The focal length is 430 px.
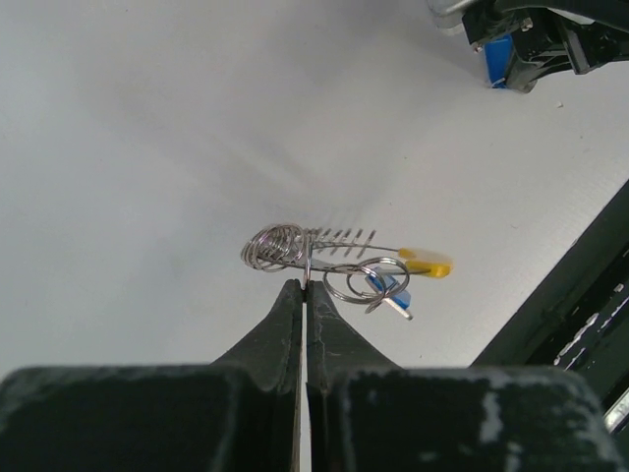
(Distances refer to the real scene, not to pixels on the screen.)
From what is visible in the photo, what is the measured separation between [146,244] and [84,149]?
0.345 ft

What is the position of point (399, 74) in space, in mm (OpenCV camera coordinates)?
(66, -127, 333)

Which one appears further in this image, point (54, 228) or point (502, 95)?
point (54, 228)

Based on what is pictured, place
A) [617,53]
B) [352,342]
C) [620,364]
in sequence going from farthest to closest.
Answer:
[620,364] → [617,53] → [352,342]

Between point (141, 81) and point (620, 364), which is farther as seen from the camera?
point (141, 81)

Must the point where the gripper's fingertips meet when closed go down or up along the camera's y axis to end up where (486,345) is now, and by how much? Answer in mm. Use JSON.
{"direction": "down", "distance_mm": 63}

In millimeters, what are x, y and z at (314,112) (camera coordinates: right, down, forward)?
(-1, -99, 342)

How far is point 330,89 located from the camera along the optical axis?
1.118 feet

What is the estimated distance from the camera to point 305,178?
0.340m

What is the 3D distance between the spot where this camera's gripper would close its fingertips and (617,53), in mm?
172

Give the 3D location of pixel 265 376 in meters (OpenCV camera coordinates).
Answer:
(-0.008, 0.023, 0.069)

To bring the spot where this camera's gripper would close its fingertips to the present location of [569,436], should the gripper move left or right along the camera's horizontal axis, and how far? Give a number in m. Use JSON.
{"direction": "right", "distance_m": 0.022}

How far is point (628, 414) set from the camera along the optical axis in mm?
292

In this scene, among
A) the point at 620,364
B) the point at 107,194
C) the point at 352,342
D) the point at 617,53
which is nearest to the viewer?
the point at 352,342

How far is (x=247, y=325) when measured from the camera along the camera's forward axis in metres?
0.342

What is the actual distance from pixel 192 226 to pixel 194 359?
0.360 ft

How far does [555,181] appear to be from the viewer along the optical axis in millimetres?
311

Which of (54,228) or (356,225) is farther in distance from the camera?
(54,228)

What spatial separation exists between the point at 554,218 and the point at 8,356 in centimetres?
47.1

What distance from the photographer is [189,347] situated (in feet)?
1.142

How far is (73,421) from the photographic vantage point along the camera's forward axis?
0.030 m

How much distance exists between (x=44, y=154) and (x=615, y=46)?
16.67 inches

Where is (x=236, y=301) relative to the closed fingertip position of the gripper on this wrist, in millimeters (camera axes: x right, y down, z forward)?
(-60, 35, 195)

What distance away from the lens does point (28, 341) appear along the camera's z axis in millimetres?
372

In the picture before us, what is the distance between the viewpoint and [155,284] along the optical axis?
0.356 m

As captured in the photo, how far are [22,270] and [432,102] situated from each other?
1.256ft
